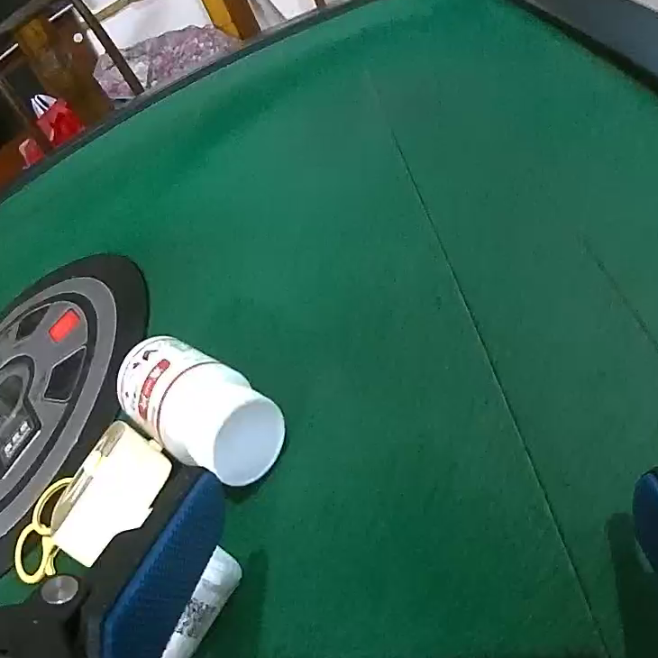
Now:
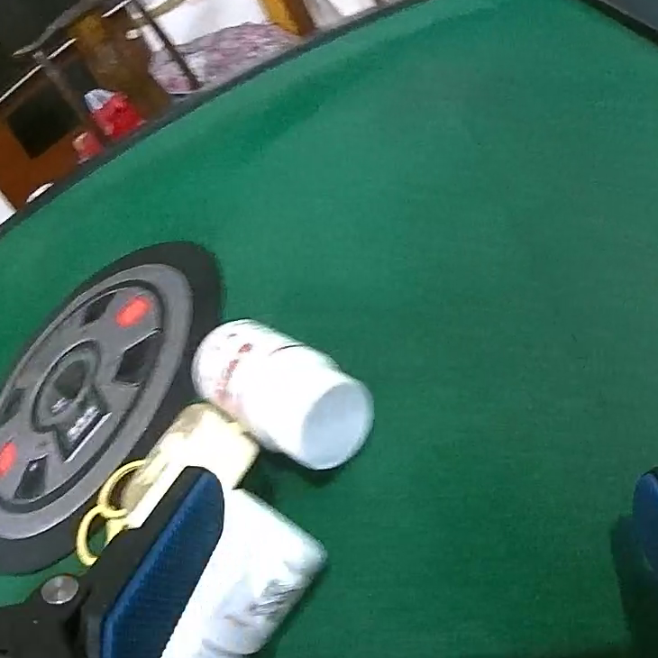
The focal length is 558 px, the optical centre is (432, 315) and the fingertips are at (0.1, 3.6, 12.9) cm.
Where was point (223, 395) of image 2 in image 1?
[143, 412]
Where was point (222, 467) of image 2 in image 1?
[141, 485]
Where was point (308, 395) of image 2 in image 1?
[221, 412]
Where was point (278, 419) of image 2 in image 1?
[193, 437]
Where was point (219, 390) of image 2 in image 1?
[139, 407]
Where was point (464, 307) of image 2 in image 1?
[382, 322]
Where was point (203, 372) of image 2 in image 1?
[125, 389]
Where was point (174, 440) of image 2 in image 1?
[95, 458]
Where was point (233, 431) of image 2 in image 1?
[152, 449]
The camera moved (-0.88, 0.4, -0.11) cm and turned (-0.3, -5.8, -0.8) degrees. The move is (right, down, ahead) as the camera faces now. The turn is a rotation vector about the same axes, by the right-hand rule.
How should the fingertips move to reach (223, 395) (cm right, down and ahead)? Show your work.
In image 1: (143, 412)
Lens distortion: too large to triangulate
Depth ~ 17.0 cm
Right of the camera ~ -6.7 cm
Down from the camera ~ 2.6 cm
Offset = (right, down, depth) - fingertips = (-6.7, 2.6, 17.0) - (0.1, 3.6, 12.9) = (-6.8, -1.0, 4.1) cm
Between the fingers? no
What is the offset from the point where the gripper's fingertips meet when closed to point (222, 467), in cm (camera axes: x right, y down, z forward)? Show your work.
In image 1: (141, 485)
Lens distortion: too large to triangulate
Depth ~ 16.1 cm
Right of the camera ~ -6.6 cm
Down from the camera ~ 4.8 cm
Offset = (right, down, depth) - fingertips = (-6.6, 4.8, 16.1) - (0.1, 3.6, 12.9) = (-6.7, 1.2, 3.2) cm
Between the fingers? no
